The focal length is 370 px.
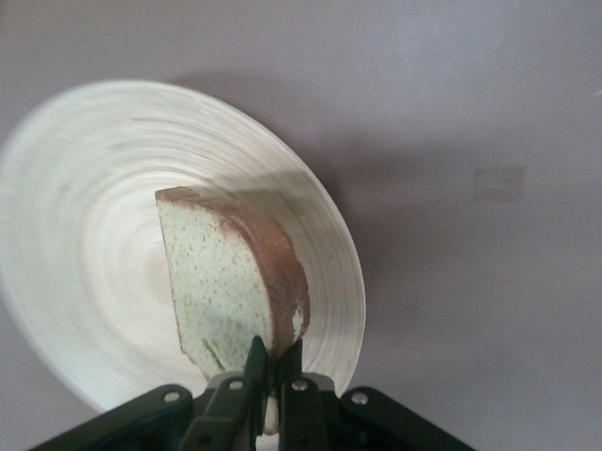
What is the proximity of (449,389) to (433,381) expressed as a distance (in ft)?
0.05

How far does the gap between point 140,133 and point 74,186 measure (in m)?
0.08

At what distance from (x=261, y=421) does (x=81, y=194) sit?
0.24m

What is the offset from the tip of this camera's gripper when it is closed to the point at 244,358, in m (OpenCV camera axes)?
(-0.018, 0.003, 0.010)

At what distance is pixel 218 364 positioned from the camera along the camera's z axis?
18.8 cm

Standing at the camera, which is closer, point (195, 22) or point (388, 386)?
point (195, 22)

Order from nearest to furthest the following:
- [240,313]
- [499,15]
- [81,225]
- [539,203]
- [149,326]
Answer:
[240,313] < [499,15] < [539,203] < [81,225] < [149,326]

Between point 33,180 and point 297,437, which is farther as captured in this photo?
point 33,180

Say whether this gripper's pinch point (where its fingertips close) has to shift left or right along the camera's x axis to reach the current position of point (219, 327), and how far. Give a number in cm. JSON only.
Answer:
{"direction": "left", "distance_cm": 3.1}

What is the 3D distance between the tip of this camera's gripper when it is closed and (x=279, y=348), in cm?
1.2

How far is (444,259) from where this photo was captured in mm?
260

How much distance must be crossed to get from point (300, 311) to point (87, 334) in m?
0.26

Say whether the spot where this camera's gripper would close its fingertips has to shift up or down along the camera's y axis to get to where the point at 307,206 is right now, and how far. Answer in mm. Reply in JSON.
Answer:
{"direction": "up", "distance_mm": 73}

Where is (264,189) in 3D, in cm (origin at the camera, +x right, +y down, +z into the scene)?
(-2.5, -2.5, 23.9)

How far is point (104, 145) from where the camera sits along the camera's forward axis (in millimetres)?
263

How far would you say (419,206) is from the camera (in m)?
0.25

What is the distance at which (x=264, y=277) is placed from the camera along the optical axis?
6.00 inches

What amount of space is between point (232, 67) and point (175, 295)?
15.7cm

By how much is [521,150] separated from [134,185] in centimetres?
27.4

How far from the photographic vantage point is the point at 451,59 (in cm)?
21.9

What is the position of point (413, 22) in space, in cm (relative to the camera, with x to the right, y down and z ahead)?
(6.6, -12.4, 21.7)

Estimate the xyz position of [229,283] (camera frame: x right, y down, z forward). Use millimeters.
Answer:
(-34, 26, 167)

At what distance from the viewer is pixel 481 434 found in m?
0.30

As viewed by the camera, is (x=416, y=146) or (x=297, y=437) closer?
(x=297, y=437)

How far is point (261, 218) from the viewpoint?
0.17 metres

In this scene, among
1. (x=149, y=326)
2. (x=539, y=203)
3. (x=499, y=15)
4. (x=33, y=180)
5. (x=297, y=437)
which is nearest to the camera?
(x=297, y=437)

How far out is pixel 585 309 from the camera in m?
0.25
